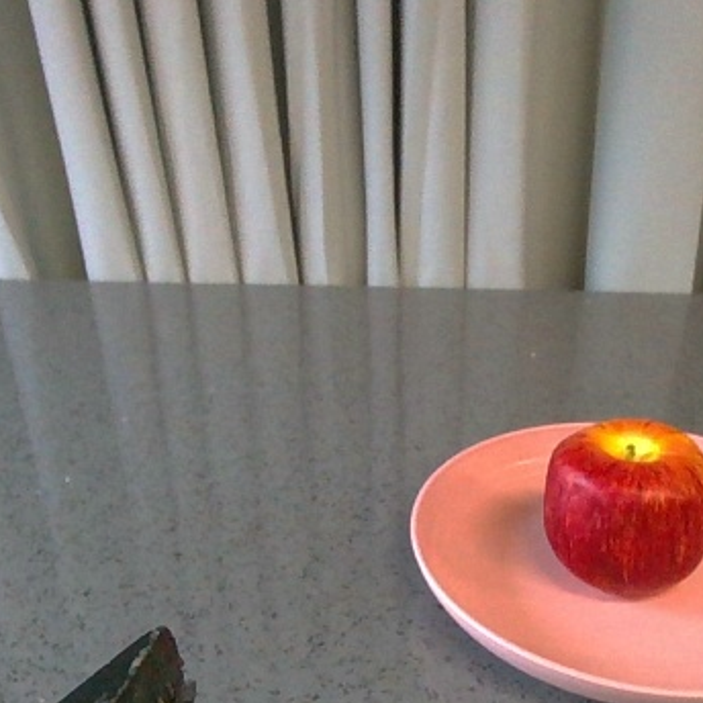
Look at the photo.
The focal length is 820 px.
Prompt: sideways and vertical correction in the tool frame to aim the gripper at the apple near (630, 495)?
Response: right 6 cm; down 9 cm

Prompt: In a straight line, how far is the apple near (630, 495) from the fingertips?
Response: 21 cm

